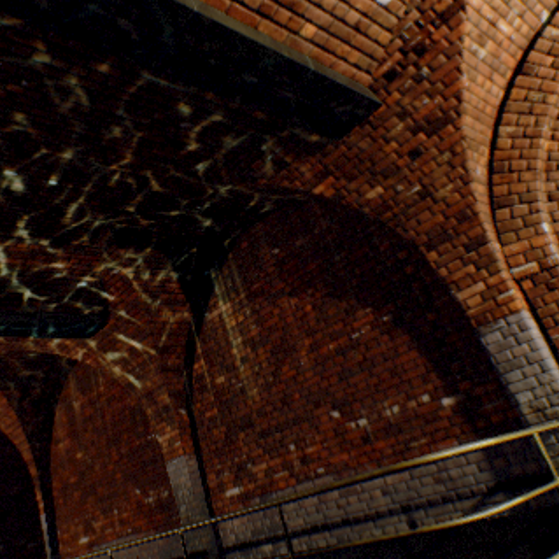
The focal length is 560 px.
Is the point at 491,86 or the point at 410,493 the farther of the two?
the point at 410,493

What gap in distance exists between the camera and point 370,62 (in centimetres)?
508

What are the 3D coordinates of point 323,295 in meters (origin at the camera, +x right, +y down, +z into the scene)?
(0.47, 0.19, 7.02)

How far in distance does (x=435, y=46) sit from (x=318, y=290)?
307cm

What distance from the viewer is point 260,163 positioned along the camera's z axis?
5.97m

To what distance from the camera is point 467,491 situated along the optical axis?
5.80 m

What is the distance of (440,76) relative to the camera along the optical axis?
5177 millimetres

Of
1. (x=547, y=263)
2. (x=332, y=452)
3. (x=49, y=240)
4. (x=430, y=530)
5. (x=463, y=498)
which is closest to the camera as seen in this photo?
(x=430, y=530)

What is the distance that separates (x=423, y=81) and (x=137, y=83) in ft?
8.36

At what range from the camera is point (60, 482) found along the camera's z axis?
35.4ft

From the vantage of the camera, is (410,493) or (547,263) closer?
(547,263)

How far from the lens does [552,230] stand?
18.0 feet

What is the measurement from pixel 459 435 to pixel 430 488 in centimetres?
64

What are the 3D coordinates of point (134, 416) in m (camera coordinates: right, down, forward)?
(-2.52, 2.33, 9.33)

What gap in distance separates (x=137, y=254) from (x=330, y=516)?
393cm

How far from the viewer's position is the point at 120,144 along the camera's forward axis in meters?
5.19

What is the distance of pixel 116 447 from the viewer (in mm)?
9599

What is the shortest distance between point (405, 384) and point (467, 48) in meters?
3.31

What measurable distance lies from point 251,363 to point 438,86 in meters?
4.17

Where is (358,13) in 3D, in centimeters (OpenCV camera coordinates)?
(59, -212, 457)

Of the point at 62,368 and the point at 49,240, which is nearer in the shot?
the point at 49,240

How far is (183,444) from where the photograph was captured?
819 centimetres

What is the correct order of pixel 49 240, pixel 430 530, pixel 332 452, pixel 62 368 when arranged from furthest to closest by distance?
1. pixel 62 368
2. pixel 332 452
3. pixel 49 240
4. pixel 430 530
